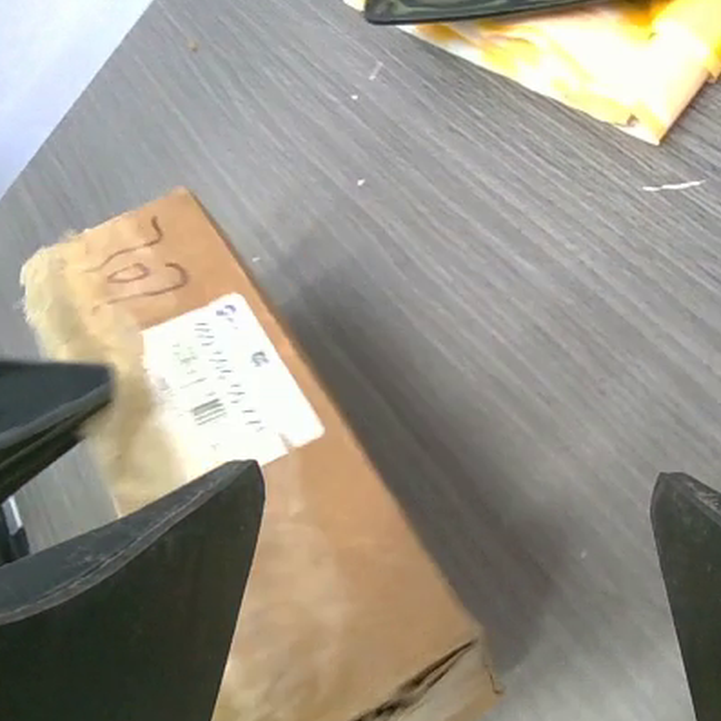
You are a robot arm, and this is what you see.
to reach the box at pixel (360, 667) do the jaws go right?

no

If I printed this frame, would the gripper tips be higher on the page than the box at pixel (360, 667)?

yes

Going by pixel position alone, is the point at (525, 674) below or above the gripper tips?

below

